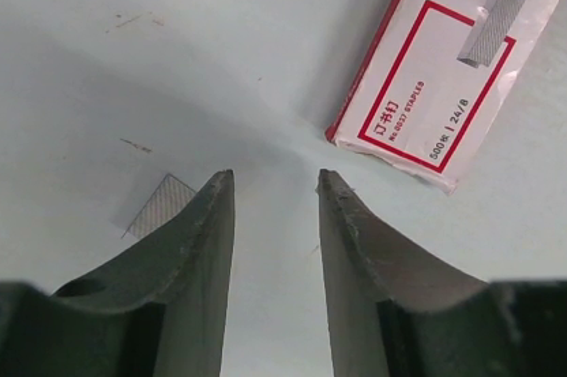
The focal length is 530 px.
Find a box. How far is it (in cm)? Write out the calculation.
Pixel: (470, 8)
Edge pixels: (381, 25), (510, 87)
Apparent size = sqrt((510 - 381)^2 + (87 - 25)^2) = 143 px
Actual size: about 3.8 cm
Depth = focal length * actual size / apparent size = 530 * 3.8 / 143 = 14.1 cm
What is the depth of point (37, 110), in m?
0.164
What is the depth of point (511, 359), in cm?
3.7
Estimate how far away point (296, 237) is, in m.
0.167
